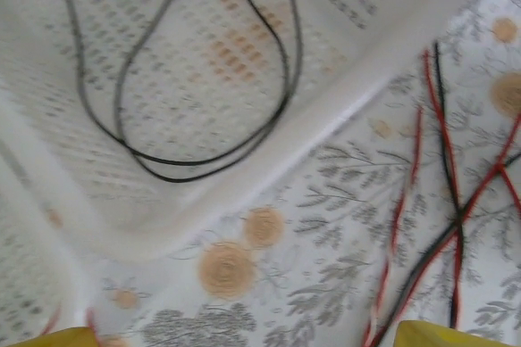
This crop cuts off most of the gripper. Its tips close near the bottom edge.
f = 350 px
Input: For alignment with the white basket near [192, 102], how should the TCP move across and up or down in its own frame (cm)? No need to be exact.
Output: 4 cm left; 3 cm up
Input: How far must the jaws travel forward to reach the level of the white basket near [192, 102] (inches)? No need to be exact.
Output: about 9 in
